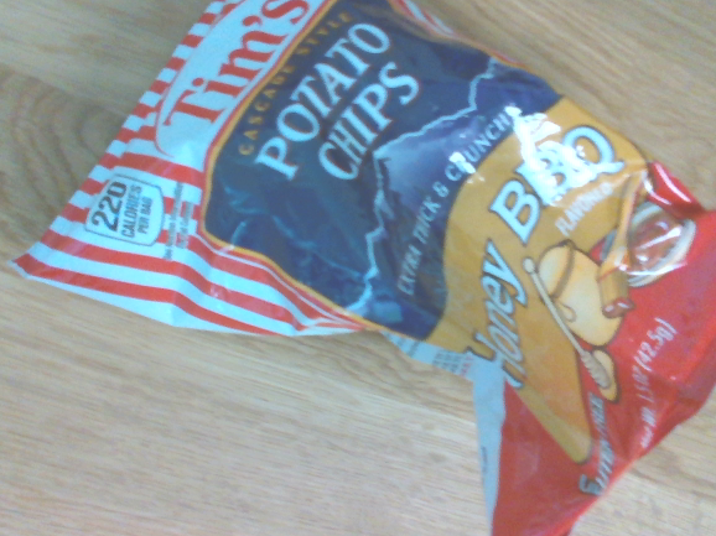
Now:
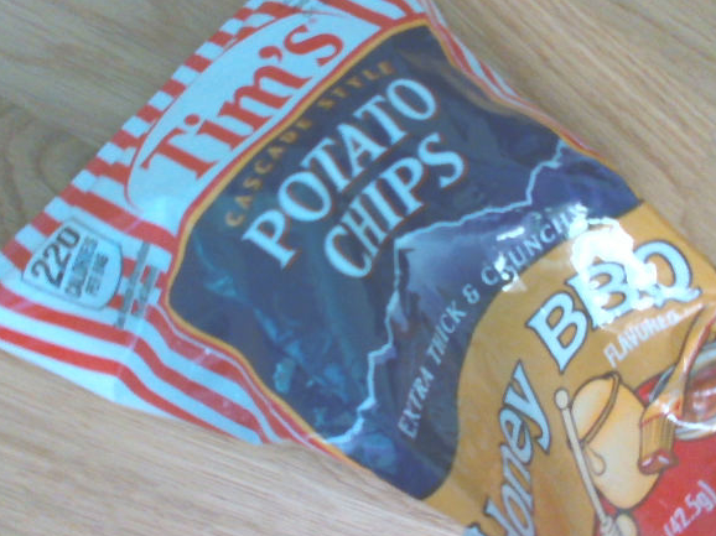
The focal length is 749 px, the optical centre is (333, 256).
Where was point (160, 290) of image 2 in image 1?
[196, 220]
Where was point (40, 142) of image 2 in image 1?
[78, 116]
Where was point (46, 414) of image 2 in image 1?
[112, 339]
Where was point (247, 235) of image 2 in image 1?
[258, 160]
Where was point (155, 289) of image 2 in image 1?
[192, 220]
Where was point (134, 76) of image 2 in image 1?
[146, 55]
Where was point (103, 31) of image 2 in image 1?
[116, 21]
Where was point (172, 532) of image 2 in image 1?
[228, 431]
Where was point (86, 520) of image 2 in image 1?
[155, 425]
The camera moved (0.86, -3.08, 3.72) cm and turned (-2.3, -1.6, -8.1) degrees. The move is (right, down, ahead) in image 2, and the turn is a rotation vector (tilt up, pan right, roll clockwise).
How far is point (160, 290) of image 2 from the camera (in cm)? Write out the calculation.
Match in image 1: (196, 220)
Lens distortion: small
With the camera's turn undone = (196, 220) rotated by (2.3, 1.6, 8.1) degrees = (226, 173)
Disparity in y = 173 - 290 = -117 px
Pixels from centre = 173 - 256 = -83 px
Depth = (focal length * move down - pixels from centre * move ahead) / disparity = (749 * (-3.08) - (-83) * 3.72) / (-117) = (-2306.92 - (-308.76)) / (-117) = -1998.16 / (-117) = 17.1 cm
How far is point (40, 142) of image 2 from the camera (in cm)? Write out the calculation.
Match in image 1: (78, 116)
Lens distortion: small
With the camera's turn undone = (78, 116) rotated by (2.3, 1.6, 8.1) degrees = (123, 53)
Disparity in y = 53 - 142 = -89 px
Pixels from centre = 53 - 256 = -203 px
Depth = (focal length * move down - pixels from centre * move ahead) / disparity = (749 * (-3.08) - (-203) * 3.72) / (-89) = (-2306.92 - (-755.16)) / (-89) = -1551.76 / (-89) = 17.4 cm
